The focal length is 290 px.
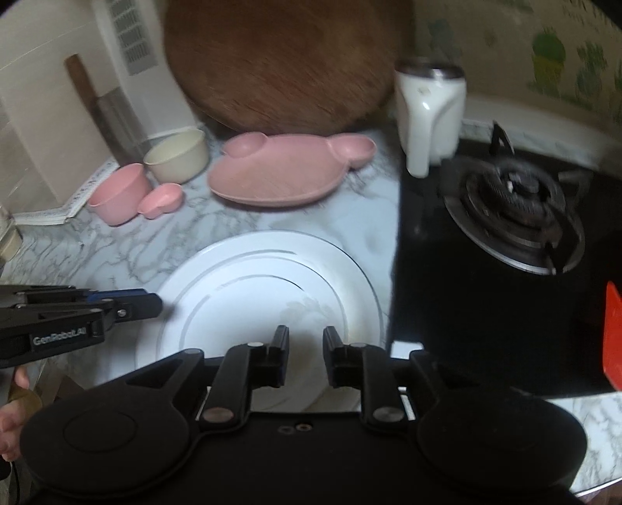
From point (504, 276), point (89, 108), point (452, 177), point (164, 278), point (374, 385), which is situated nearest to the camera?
point (374, 385)

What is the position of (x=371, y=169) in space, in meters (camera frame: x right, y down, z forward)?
(0.092, -0.130, 0.377)

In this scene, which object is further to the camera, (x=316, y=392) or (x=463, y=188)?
(x=463, y=188)

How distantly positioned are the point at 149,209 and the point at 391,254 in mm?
351

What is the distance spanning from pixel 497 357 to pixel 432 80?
0.289 metres

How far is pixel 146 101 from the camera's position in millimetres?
436

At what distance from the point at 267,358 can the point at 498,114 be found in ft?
1.923

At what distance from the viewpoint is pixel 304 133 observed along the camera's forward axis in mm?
447

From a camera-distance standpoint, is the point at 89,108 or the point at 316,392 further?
the point at 89,108

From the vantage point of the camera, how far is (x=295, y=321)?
237 mm

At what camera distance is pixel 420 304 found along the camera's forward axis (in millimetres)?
231

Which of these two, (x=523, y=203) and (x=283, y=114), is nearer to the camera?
(x=523, y=203)

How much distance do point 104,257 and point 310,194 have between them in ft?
1.033

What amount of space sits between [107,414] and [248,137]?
0.463 metres

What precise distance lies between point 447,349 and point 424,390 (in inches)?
6.19

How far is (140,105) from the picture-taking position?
17.53 inches

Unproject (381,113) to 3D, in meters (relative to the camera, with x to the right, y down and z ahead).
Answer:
(0.136, -0.267, 0.450)

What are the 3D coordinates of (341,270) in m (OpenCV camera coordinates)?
(0.030, 0.005, 0.240)

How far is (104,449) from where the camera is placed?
0.037 meters

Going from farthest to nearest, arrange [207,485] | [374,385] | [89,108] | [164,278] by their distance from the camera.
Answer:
[89,108] → [164,278] → [374,385] → [207,485]

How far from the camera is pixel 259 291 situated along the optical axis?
0.262 m

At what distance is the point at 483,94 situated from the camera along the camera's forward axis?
15.47 inches

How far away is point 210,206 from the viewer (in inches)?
15.03
